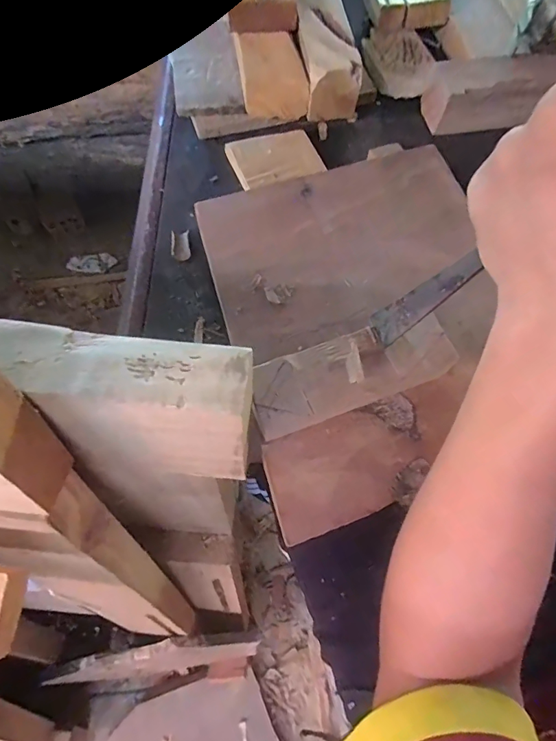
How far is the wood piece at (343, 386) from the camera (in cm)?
28.0
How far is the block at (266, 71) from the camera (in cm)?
37.4
